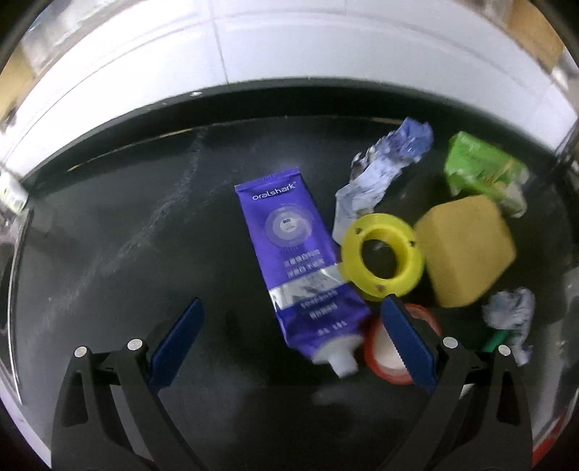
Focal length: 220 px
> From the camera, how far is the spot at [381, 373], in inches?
It's 4.3 inches away.
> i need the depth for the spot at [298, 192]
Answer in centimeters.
It's roughly 16.3 centimeters from the lens.
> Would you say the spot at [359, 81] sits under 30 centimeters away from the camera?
yes
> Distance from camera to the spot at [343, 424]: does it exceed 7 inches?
no
